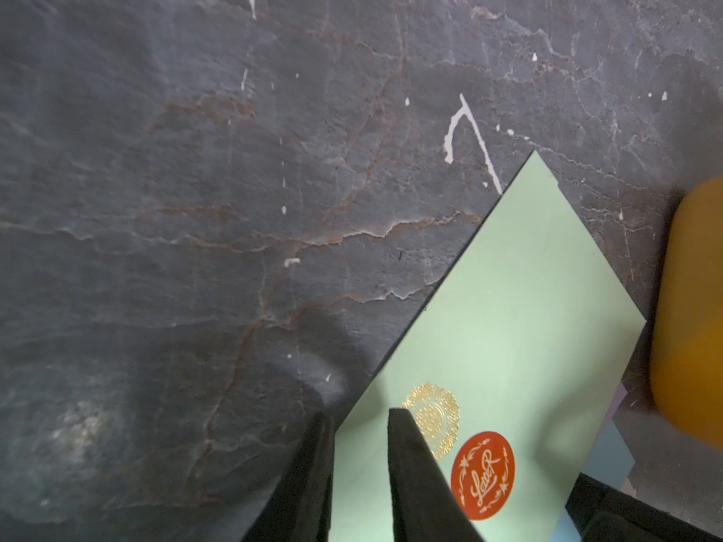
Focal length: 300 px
If someone blew on the pale green envelope @ (522, 334) from the side facing the middle of the photo, which way would it drift in the image, left or right?
=> right
When handing tools across in bottom-to-top image order, which of the red seal @ (484, 468) or the pale green envelope @ (522, 334) passes over last?
=> the pale green envelope
